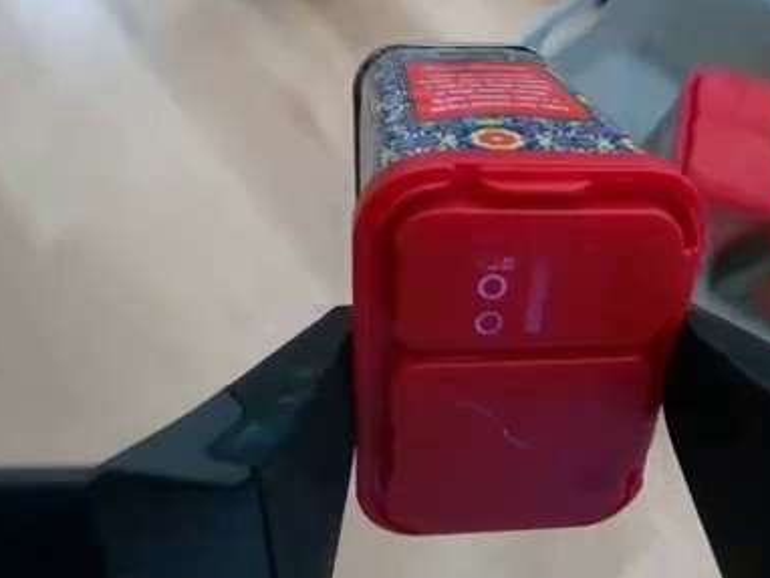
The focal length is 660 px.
[request] From the camera's view, which side of the red packet near 515,343 should you push, left or right, to slide it toward the cap near 379,323?
[reply] Right.
[request] Suppose the cap near 379,323 got nudged directly toward the red packet near 515,343. Would it move to the right or left in the image?
[reply] Right.
